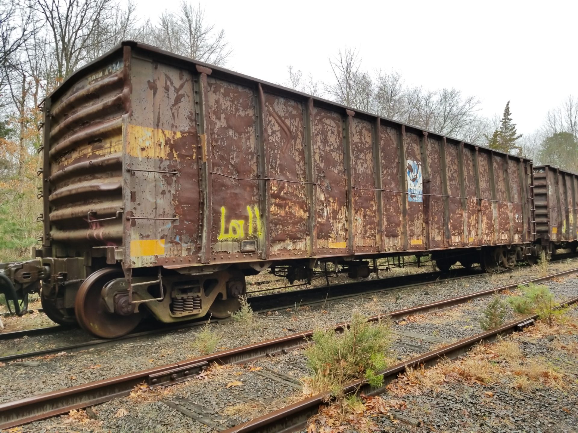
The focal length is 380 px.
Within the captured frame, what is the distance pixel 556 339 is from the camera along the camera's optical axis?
534 cm

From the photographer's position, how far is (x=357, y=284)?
10539 mm

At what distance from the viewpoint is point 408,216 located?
30.7 ft

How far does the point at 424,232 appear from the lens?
9.84 meters

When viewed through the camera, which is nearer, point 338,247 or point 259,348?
point 259,348

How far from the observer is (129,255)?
4.91 metres

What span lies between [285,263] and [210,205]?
2.39 m

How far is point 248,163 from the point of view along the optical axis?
637 centimetres

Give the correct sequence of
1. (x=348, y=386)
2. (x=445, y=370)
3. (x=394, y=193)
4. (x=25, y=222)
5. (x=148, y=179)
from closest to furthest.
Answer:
(x=348, y=386) → (x=445, y=370) → (x=148, y=179) → (x=394, y=193) → (x=25, y=222)

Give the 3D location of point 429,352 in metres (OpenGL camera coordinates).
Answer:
(1.62, -1.58, -4.44)

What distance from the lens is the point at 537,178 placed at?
635 inches

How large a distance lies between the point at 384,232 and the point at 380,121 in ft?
8.37

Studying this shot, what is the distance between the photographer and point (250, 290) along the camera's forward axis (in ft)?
32.8

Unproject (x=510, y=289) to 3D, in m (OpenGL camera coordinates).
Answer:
(5.46, -1.80, -9.45)

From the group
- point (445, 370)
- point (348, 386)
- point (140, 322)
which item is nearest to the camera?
point (348, 386)

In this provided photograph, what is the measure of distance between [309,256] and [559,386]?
13.7 feet

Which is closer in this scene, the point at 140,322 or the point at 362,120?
the point at 140,322

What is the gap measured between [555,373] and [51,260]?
257 inches

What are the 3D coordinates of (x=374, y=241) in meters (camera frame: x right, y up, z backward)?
(1.88, -0.55, -8.47)

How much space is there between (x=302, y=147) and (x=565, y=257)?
1863 centimetres

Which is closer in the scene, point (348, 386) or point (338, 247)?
point (348, 386)

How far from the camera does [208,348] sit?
4.60 meters

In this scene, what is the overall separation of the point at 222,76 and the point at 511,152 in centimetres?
3990
